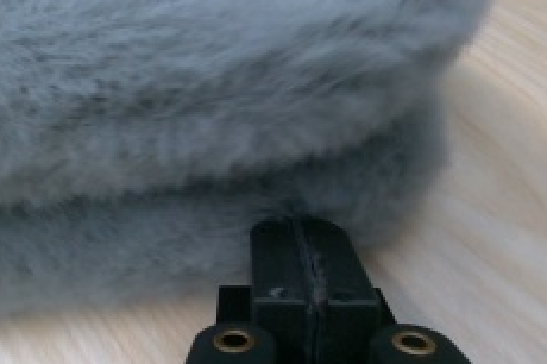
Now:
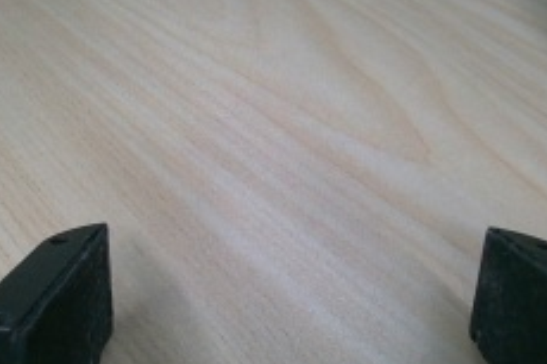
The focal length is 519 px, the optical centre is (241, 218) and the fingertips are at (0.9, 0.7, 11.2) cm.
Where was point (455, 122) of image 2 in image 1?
out of view
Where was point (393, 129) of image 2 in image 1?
[509, 192]
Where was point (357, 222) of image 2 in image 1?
[470, 296]
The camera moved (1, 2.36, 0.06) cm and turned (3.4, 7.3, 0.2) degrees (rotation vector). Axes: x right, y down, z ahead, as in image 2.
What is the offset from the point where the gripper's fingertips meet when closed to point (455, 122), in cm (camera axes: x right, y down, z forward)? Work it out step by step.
In image 1: out of view, so can't triangulate
Estimated depth: about 13.2 cm
Right of the camera = (x - centre x) * depth / focal length = (455 - 241) * 13.2 / 519 = 5.4 cm
Down from the camera = (y - centre y) * depth / focal length = (122 - 218) * 13.2 / 519 = -2.4 cm
Offset = (right, down, depth) - fingertips = (5.4, -2.4, 13.2) - (0.9, 0.7, 11.2) = (4.5, -3.1, 2.0) cm
Is that point where the fingertips would close? no
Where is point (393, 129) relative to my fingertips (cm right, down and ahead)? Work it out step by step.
In image 1: (509, 192)
Lens distortion: small
With the camera's turn undone = (509, 192) rotated by (-3.4, -7.3, -0.2) degrees = (430, 223)
Disparity in y = 223 - 129 = 94 px
Pixels from centre = 223 - 218 = 5 px
Depth = (focal length * move down - pixels from centre * move ahead) / disparity = (519 * 2.36 - 5 * 0.06) / 94 = (1224.84 - 0.3) / 94 = 1224.54 / 94 = 13.0 cm
Right of the camera = (x - centre x) * depth / focal length = (393 - 241) * 13.0 / 519 = 3.8 cm
Down from the camera = (y - centre y) * depth / focal length = (129 - 218) * 13.0 / 519 = -2.2 cm
Offset = (right, down, depth) - fingertips = (3.8, -2.2, 13.0) - (0.9, 0.7, 11.2) = (2.9, -2.9, 1.8) cm
Is that point where the fingertips would close? no
